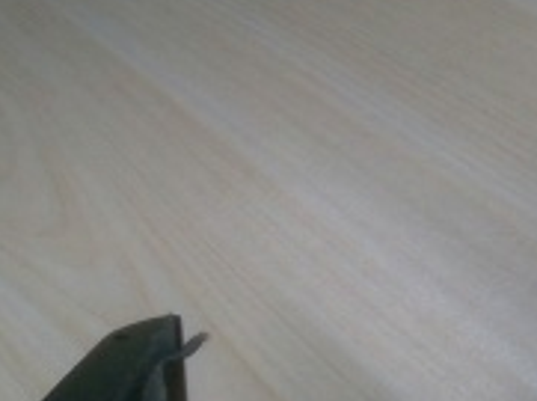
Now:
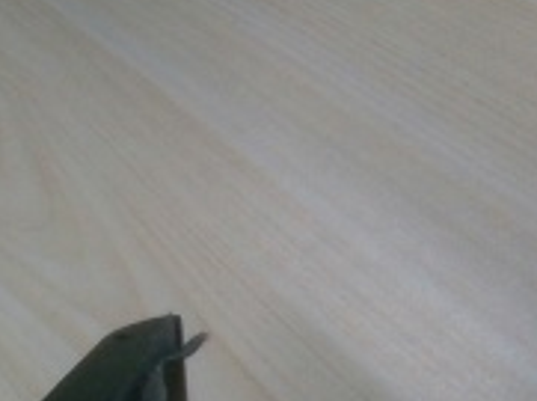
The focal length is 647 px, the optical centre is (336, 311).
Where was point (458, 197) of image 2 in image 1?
[464, 206]
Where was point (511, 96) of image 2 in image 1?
[517, 107]
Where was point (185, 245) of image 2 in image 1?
[195, 251]
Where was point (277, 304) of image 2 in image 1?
[286, 310]
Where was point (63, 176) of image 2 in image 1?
[76, 183]
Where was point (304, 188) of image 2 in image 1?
[312, 196]
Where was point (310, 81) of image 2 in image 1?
[318, 91]
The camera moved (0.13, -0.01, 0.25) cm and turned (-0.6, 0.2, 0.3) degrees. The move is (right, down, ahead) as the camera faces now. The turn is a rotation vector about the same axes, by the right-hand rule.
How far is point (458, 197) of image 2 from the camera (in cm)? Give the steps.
In image 1: (464, 206)
Lens distortion: small
Without the rotation = (464, 206) rotated by (0.6, -0.2, -0.3) degrees = (461, 198)
Shift in x = 461 - 458 = 3 px, too small to triangulate
Depth: about 14.9 cm
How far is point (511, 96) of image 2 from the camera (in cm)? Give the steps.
In image 1: (517, 107)
Lens distortion: small
Without the rotation = (517, 107) rotated by (0.6, -0.2, -0.3) degrees = (514, 99)
Shift in x = 514 - 511 = 3 px, too small to triangulate
Depth: about 15.8 cm
